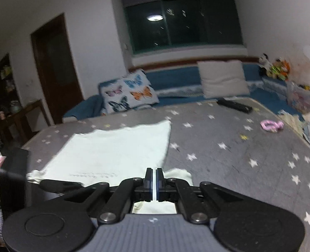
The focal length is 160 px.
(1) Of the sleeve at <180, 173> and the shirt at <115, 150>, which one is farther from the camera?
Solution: the shirt
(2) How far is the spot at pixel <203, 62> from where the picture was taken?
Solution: 1719 mm
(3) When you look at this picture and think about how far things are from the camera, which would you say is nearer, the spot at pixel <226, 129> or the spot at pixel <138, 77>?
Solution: the spot at pixel <226, 129>
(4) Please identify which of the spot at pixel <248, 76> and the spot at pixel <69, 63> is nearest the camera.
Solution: the spot at pixel <248, 76>
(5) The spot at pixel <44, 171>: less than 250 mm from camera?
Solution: no
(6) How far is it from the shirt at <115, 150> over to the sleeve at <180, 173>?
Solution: 222 mm
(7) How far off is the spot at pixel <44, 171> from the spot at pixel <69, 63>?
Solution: 2319 mm
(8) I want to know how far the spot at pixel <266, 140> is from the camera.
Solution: 336 mm
